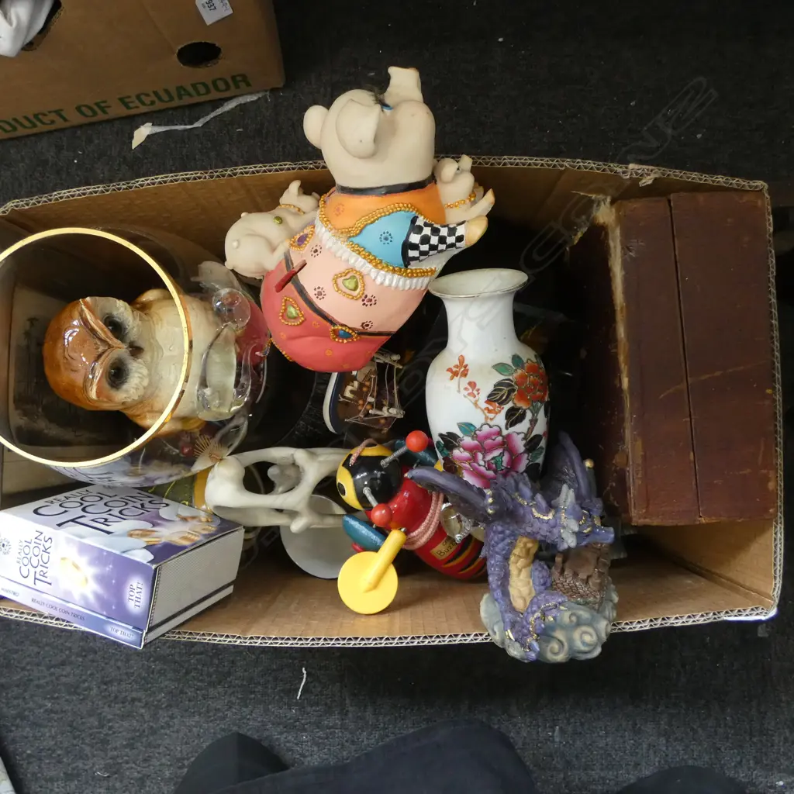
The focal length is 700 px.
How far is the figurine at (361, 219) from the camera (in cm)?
40.8
